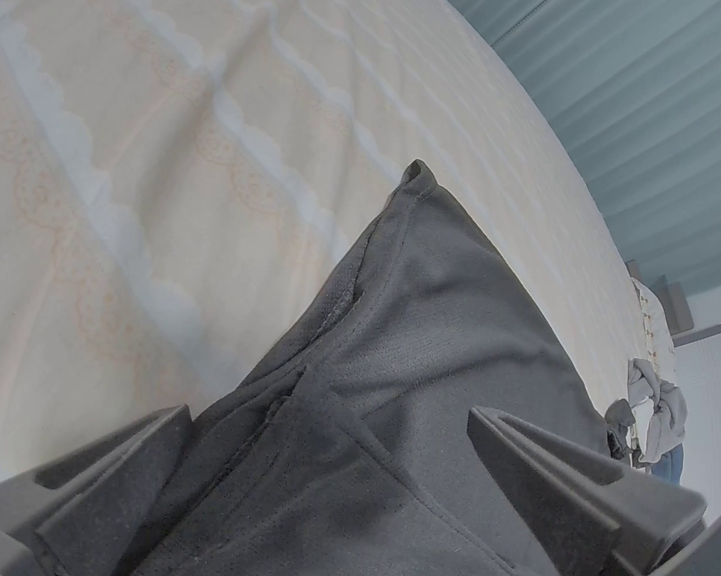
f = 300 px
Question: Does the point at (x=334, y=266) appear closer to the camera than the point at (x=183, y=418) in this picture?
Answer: No

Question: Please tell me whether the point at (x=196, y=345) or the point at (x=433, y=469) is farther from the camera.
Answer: point at (x=433, y=469)

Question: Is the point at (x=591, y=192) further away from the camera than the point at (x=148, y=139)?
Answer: Yes

